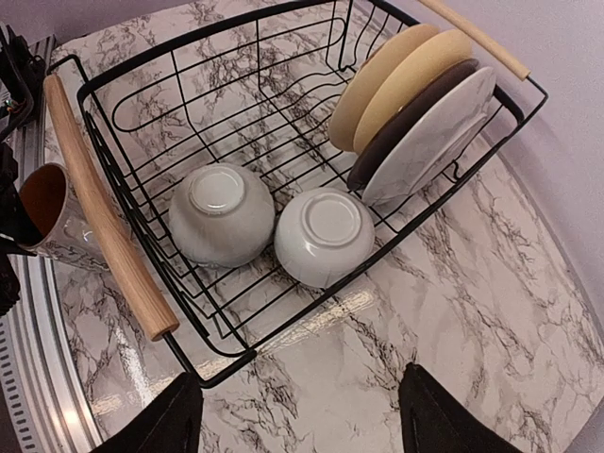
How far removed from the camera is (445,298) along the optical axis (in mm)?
373

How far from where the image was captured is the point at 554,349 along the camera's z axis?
0.351m

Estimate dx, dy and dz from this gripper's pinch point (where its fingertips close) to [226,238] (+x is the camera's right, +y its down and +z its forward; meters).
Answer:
(-0.067, -0.038, 0.209)

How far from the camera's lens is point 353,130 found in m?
0.332

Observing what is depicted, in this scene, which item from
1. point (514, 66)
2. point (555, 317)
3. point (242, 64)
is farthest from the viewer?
point (242, 64)

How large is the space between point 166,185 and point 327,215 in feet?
0.715

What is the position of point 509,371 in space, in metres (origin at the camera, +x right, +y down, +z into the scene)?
(0.285, 0.195, 0.336)

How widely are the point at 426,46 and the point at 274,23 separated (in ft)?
1.468

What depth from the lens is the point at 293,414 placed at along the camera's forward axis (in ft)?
0.989

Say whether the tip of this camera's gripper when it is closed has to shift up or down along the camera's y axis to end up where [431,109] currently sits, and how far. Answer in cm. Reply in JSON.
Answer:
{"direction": "up", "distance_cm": 14.2}

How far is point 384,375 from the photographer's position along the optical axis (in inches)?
12.90

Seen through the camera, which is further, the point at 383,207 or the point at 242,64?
the point at 242,64

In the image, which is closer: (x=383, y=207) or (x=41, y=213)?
(x=41, y=213)

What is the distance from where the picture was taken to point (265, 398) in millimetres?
306

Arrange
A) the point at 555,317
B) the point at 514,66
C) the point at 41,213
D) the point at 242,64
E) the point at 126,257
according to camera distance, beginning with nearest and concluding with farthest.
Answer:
1. the point at 126,257
2. the point at 41,213
3. the point at 514,66
4. the point at 555,317
5. the point at 242,64

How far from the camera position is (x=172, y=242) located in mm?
356

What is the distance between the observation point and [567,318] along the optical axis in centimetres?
37.4

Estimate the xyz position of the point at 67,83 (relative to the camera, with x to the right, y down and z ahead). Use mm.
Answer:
(-428, -264, 471)

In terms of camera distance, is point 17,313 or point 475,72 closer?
point 475,72

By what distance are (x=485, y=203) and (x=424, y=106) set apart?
0.930 ft

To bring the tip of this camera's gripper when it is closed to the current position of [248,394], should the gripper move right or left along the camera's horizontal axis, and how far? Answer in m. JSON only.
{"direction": "left", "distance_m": 0.050}

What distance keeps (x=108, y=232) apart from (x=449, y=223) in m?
0.412

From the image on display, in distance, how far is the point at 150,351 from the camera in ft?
1.022

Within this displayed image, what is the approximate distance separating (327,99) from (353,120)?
0.165 m

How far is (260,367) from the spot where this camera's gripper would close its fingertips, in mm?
250

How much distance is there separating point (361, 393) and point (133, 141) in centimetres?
44.6

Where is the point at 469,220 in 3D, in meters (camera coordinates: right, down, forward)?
(0.254, -0.005, 0.426)
